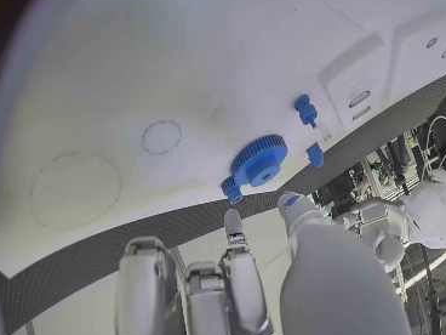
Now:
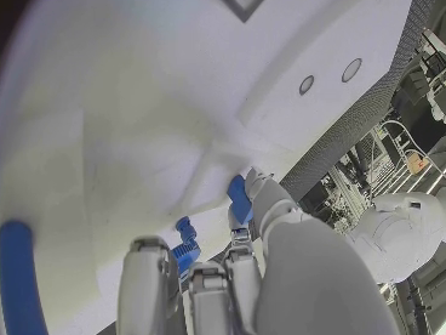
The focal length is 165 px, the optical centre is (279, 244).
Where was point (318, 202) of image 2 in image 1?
[343, 191]
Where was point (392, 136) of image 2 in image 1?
[421, 148]
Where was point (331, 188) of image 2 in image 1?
[357, 181]
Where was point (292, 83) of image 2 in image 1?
[427, 34]
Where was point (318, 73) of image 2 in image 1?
[437, 39]
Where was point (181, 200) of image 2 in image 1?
[327, 66]
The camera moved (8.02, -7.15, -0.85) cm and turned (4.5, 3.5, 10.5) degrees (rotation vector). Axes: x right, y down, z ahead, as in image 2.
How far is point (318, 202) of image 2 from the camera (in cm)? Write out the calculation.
In image 1: (343, 191)
Lens distortion: too large to triangulate
Depth ≈ 193.5 cm
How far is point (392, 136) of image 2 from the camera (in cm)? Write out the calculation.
In image 1: (421, 148)
Lens distortion: too large to triangulate
Depth ≈ 315.6 cm
